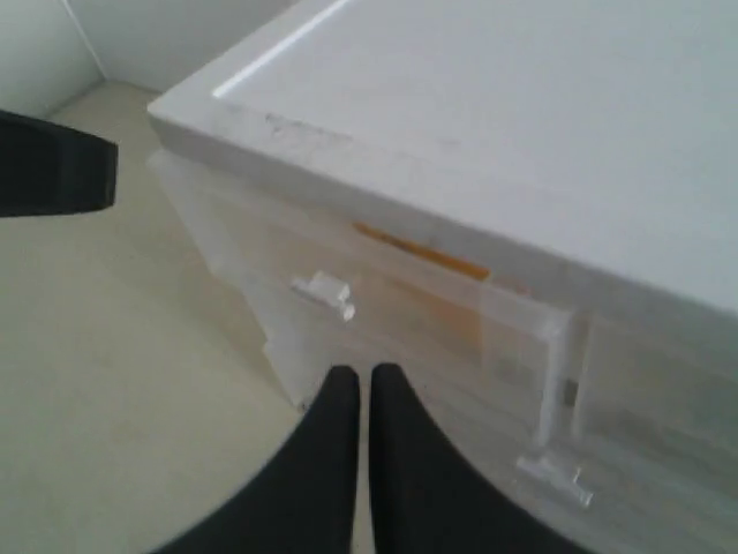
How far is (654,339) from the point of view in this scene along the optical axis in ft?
0.451

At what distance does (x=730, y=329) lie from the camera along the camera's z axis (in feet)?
0.397

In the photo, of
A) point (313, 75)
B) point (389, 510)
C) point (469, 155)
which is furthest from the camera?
point (313, 75)

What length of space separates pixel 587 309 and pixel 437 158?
59 mm

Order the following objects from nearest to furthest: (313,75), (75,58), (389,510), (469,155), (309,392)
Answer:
1. (389,510)
2. (469,155)
3. (313,75)
4. (309,392)
5. (75,58)

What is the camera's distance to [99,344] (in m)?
0.456

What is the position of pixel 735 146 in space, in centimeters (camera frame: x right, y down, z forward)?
(9.6, -2.8, 14.9)

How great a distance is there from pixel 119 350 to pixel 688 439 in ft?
1.306

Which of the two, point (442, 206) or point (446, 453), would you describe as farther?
point (442, 206)

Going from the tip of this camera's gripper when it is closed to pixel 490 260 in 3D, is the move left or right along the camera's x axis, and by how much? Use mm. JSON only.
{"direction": "right", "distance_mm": 33}

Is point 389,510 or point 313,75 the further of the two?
point 313,75

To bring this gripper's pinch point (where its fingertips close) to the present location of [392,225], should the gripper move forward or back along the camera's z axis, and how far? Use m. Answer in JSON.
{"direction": "forward", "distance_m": 0.042}

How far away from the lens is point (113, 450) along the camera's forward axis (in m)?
0.387

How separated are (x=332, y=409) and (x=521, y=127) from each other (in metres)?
0.111

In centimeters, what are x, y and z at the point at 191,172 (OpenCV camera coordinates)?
(-6.5, -2.9, 21.0)

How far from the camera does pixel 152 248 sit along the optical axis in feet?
1.723

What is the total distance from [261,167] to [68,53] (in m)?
0.693

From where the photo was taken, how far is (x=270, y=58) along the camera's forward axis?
0.228 metres

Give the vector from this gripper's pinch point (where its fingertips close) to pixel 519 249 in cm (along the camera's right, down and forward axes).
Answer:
(3.8, -3.2, 1.9)

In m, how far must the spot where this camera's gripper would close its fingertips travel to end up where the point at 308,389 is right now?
0.257

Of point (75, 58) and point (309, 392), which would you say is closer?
point (309, 392)

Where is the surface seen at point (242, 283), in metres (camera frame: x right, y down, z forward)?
(-0.062, 0.016, 0.285)

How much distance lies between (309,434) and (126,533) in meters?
0.326

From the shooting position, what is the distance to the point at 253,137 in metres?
0.188

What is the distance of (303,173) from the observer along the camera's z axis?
0.173 m

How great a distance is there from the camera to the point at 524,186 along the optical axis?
15.0 centimetres
